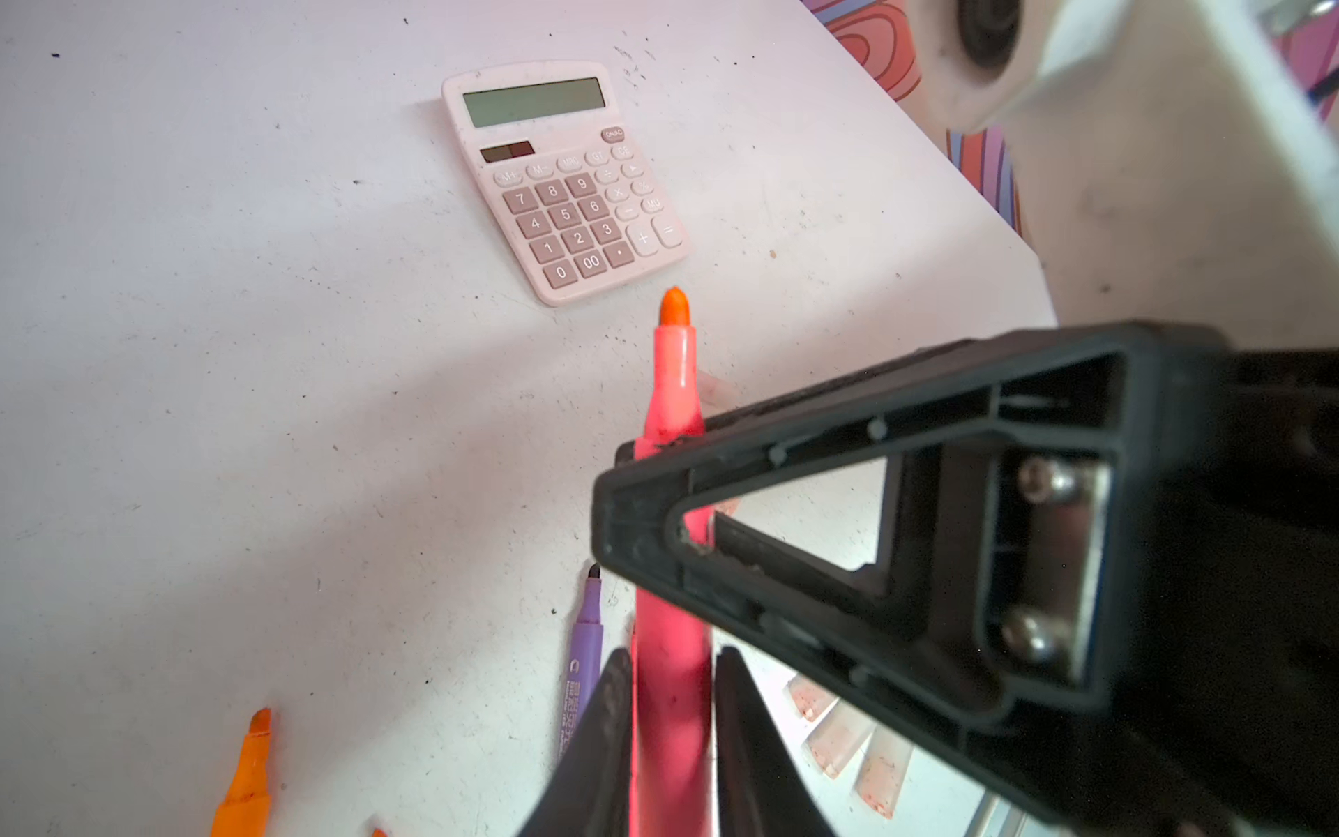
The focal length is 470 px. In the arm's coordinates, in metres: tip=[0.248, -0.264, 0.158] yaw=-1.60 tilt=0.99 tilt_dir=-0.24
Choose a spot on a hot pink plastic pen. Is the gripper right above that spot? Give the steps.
Hot pink plastic pen: at (671, 637)
Going straight down, the gripper lands at: (670, 682)
Offset right in the image ≈ -0.005 m
Offset up in the image ≈ 0.006 m
Image right, in the arm's axes = (cos(yaw), sin(yaw)) = (cos(-1.60), sin(-1.60)) = (-0.029, -1.000)
Image up, in the arm's axes = (-sin(yaw), cos(yaw)) = (1.000, -0.029)
Move = offset right × image right + offset up × image up = -0.005 × (-0.029, -1.000) + 0.006 × (1.000, -0.029) = (0.006, 0.005) m
Target = tip + move = (0.248, -0.264) + (0.006, 0.005) = (0.254, -0.259) m
Distance to move = √(0.006² + 0.005²) = 0.008 m
Lined up (within 0.02 m)? 0.008 < 0.02, so yes
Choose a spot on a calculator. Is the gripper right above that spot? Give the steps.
Calculator: at (574, 193)
Going straight down, the gripper lands at: (670, 682)
Offset right in the image ≈ -0.029 m
Offset up in the image ≈ 0.260 m
Image right, in the arm's axes = (cos(yaw), sin(yaw)) = (cos(-1.60), sin(-1.60)) = (-0.029, -1.000)
Image up, in the arm's axes = (-sin(yaw), cos(yaw)) = (1.000, -0.029)
Move = offset right × image right + offset up × image up = -0.029 × (-0.029, -1.000) + 0.260 × (1.000, -0.029) = (0.261, 0.021) m
Target = tip + move = (0.248, -0.264) + (0.261, 0.021) = (0.509, -0.243) m
Distance to move = √(0.261² + 0.021²) = 0.262 m
Lined up (within 0.02 m)? 0.262 ≥ 0.02, so no
